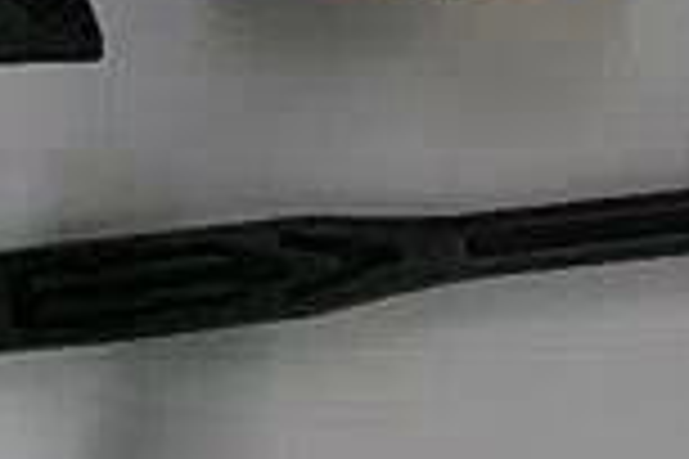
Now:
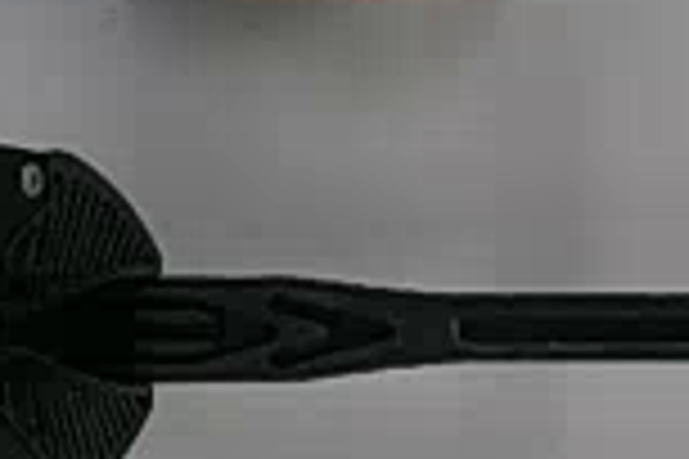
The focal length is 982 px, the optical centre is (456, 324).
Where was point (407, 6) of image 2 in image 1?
[523, 21]
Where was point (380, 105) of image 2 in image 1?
[494, 133]
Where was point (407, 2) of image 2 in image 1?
[523, 16]
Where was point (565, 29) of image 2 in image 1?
out of view
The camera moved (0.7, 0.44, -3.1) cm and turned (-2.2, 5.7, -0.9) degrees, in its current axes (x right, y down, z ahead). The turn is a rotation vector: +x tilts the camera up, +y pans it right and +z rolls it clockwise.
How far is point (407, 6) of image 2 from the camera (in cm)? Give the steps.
Match in image 1: (523, 21)
Lens distortion: small
Without the rotation = (523, 21) rotated by (2.2, -5.7, 0.9) degrees = (431, -20)
Shift in y = -20 - 6 = -26 px
Pixels from centre = -20 - 324 = -344 px
Depth = (focal length * move down - pixels from centre * move ahead) / shift = (982 * 0.44 - (-344) * (-3.1)) / (-26) = (432.08 - 1066.4) / (-26) = -634.32 / (-26) = 24.4 cm
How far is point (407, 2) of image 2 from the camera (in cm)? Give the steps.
Match in image 1: (523, 16)
Lens distortion: small
Without the rotation = (523, 16) rotated by (2.2, -5.7, 0.9) degrees = (431, -25)
Shift in y = -25 - 2 = -27 px
Pixels from centre = -25 - 324 = -349 px
Depth = (focal length * move down - pixels from centre * move ahead) / shift = (982 * 0.44 - (-349) * (-3.1)) / (-27) = (432.08 - 1081.9) / (-27) = -649.82 / (-27) = 24.1 cm
